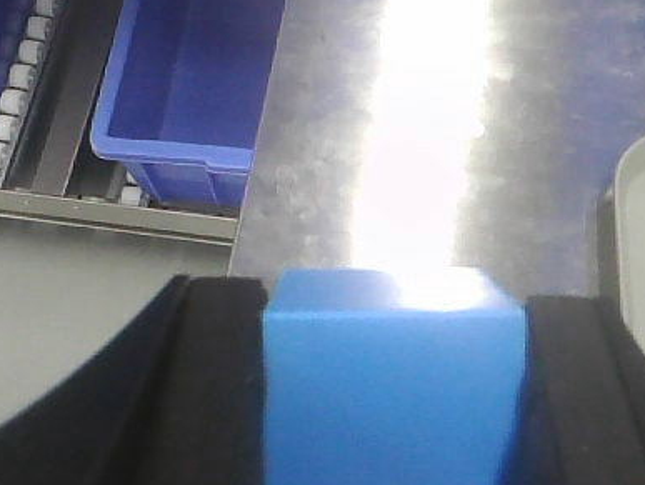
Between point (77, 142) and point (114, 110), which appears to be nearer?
point (114, 110)

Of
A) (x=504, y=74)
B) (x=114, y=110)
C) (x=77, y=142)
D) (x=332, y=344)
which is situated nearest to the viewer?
(x=332, y=344)

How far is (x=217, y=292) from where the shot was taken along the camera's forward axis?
0.387ft

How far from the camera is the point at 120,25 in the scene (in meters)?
0.815

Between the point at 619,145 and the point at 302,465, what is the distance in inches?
11.01

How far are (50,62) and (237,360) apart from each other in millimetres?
1002

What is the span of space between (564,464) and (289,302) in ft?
0.125

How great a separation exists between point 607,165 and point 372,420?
0.878 ft

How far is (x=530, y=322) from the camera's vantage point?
10.4 centimetres

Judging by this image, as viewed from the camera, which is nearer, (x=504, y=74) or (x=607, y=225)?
(x=607, y=225)

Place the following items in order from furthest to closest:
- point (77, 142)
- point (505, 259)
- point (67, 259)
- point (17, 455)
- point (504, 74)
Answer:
point (67, 259)
point (77, 142)
point (504, 74)
point (505, 259)
point (17, 455)

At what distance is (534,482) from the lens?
96mm

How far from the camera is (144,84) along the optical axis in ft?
2.840

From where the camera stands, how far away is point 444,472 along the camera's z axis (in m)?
0.105

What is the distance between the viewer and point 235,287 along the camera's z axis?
118 mm

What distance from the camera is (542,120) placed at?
1.142ft

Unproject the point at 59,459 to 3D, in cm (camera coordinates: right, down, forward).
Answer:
(-2.4, 2.0, 7.9)

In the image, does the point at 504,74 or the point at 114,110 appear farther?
the point at 114,110

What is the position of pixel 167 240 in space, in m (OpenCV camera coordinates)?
(-0.212, -0.004, 1.156)

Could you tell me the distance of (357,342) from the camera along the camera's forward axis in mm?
100

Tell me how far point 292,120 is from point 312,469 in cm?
25.2

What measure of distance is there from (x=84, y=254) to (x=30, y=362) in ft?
0.509

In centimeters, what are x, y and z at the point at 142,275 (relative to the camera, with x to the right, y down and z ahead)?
(-24.0, 4.3, 113.4)
